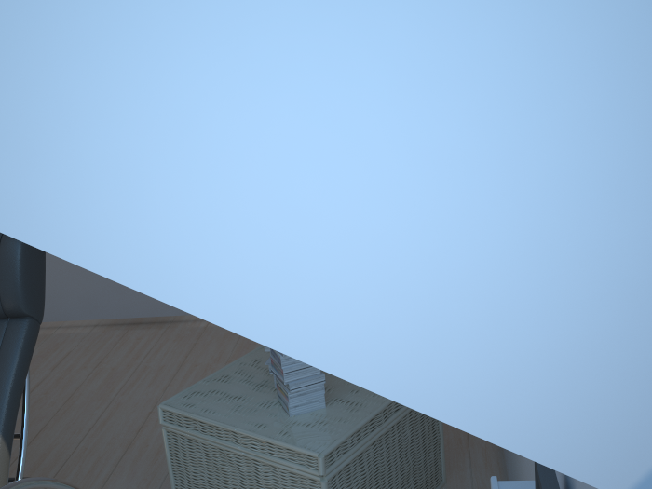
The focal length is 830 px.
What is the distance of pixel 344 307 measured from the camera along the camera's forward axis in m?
0.40

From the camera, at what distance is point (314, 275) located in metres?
0.40

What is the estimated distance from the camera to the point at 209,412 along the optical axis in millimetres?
2850

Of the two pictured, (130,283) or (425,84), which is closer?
(425,84)

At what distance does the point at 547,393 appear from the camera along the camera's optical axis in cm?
40

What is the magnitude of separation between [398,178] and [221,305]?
0.36ft

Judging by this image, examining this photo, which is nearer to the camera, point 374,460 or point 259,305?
point 259,305

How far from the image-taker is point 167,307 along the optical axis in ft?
16.9

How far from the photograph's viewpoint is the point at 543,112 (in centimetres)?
37

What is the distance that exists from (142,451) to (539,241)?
3514mm

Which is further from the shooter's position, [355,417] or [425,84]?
[355,417]

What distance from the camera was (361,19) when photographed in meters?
0.36

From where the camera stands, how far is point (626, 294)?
0.38 m

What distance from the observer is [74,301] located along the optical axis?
5195mm

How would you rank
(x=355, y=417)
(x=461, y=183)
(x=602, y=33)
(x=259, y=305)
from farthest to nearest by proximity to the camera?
1. (x=355, y=417)
2. (x=259, y=305)
3. (x=461, y=183)
4. (x=602, y=33)

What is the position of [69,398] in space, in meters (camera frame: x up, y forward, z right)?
(-0.79, 4.24, -1.32)

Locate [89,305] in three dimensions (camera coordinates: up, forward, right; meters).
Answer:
(-0.39, 5.19, -1.49)

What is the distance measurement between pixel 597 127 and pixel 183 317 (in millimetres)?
4909

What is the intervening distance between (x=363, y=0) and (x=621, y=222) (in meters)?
0.15

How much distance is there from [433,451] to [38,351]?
276 cm

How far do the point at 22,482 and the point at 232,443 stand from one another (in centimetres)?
68

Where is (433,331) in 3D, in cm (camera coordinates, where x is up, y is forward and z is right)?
(-4, 40, 5)

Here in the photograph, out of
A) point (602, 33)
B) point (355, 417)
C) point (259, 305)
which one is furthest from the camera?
point (355, 417)
